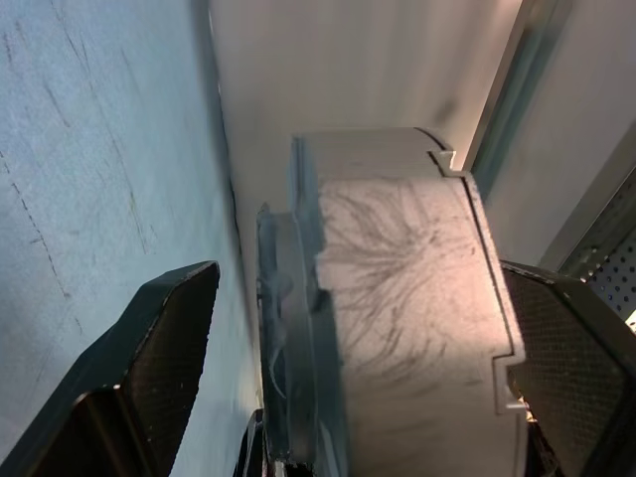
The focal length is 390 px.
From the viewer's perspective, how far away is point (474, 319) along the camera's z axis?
0.064 m

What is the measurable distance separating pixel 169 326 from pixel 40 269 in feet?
0.438

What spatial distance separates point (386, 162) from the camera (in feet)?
0.255

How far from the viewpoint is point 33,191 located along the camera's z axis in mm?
165

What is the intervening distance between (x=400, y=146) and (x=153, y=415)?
0.231 feet

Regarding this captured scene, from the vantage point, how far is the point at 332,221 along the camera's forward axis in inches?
2.71

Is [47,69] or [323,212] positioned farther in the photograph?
[47,69]

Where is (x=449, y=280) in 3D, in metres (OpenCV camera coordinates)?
(0.022, 0.006, 0.066)

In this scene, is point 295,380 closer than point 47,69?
Yes

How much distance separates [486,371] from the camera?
0.063 meters

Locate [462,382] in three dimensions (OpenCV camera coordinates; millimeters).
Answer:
(23, 22, 62)

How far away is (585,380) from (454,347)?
0.081ft

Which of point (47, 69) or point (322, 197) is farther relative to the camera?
point (47, 69)

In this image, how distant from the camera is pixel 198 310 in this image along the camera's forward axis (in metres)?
0.092

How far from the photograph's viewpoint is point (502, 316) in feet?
0.214

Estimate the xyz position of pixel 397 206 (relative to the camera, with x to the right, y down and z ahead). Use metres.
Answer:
(0.014, -0.007, 0.070)

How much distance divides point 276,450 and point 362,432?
2.6 centimetres

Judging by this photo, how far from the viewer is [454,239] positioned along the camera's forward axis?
0.069m

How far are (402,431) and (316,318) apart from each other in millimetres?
23

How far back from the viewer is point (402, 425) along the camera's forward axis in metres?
0.061

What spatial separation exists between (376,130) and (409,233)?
34 millimetres
